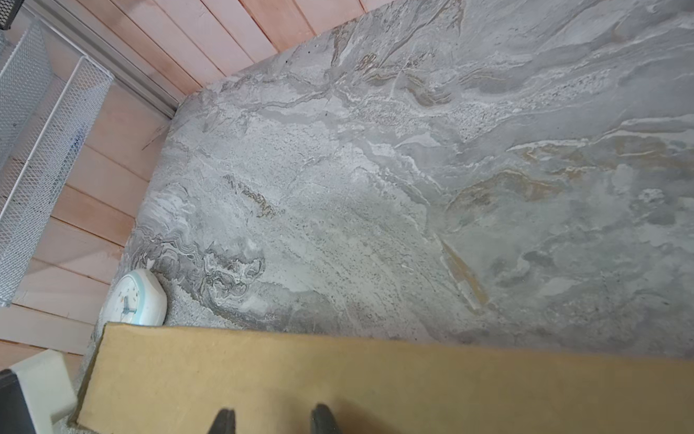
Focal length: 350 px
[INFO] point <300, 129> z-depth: 40 centimeters
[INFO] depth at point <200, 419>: 11 centimeters
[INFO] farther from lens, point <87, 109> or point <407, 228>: point <87, 109>
